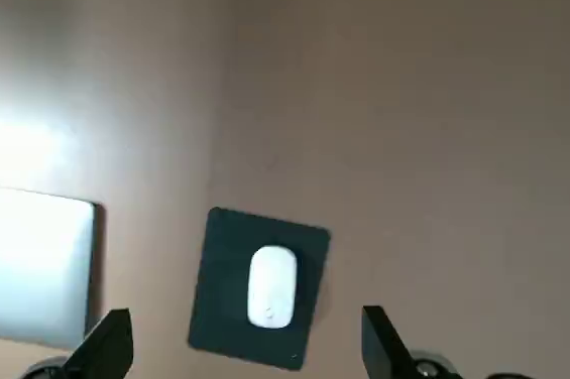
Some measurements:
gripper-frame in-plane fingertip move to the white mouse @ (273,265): 10 mm to the right, 99 mm down
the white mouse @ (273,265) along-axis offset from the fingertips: 321 mm
